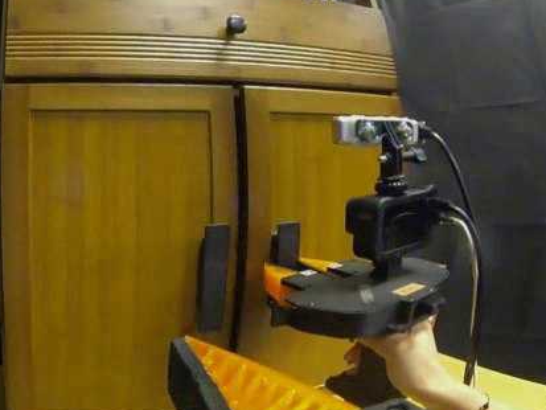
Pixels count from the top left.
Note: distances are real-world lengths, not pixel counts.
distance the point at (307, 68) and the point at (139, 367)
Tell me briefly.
approx 0.496 meters
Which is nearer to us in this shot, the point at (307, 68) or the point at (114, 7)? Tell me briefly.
The point at (114, 7), I think.
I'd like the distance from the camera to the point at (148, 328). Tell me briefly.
I'd say 0.496 meters.
